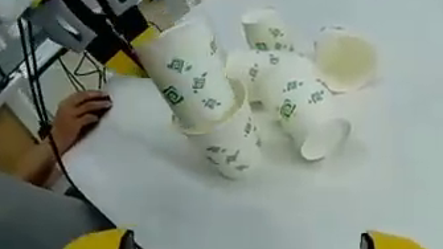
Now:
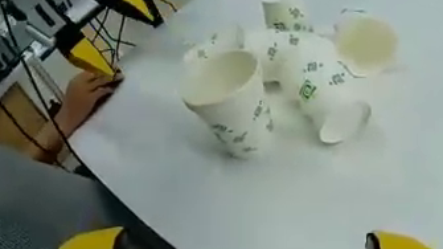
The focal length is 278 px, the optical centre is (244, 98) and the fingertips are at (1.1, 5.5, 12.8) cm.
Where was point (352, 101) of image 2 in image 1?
[331, 118]
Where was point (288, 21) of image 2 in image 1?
[269, 41]
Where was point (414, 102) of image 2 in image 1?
[395, 114]
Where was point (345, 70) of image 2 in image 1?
[324, 88]
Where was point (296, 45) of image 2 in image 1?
[276, 65]
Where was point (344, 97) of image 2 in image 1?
[323, 115]
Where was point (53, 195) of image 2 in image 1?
[46, 216]
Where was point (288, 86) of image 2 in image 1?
[270, 106]
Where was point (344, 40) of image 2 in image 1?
[323, 57]
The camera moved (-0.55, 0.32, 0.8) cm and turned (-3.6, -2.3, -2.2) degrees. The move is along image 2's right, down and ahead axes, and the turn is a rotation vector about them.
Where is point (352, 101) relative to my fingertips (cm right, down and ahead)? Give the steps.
Same point in image 1: (331, 118)
Lens distortion: small
Corrected for the turn = (331, 118) rotated by (3.6, 2.3, 2.2) degrees = (343, 104)
Disparity in x = 343 - 352 = -9 px, too small to triangulate
Estimated depth ≈ 22.5 cm
Right of the camera ≈ 9.2 cm
Down from the camera ≈ 0.3 cm
Offset = (right, down, depth) - fingertips = (9.2, 0.3, 22.5) - (1.1, 5.5, 12.8) = (8.1, -5.2, 9.7) cm
If I closed now, would that point be between the fingertips? no
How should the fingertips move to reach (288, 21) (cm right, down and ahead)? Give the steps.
Same point in image 1: (269, 41)
Lens distortion: small
Corrected for the turn = (269, 41) rotated by (3.6, 2.3, 2.2) degrees = (283, 23)
Disparity in x = 283 - 288 = -5 px, too small to triangulate
Estimated depth ≈ 34.3 cm
Right of the camera ≈ 5.7 cm
Down from the camera ≈ -9.8 cm
Offset = (right, down, depth) - fingertips = (5.7, -9.8, 34.3) - (1.1, 5.5, 12.8) = (4.6, -15.3, 21.5) cm
If I closed now, would that point be between the fingertips? no
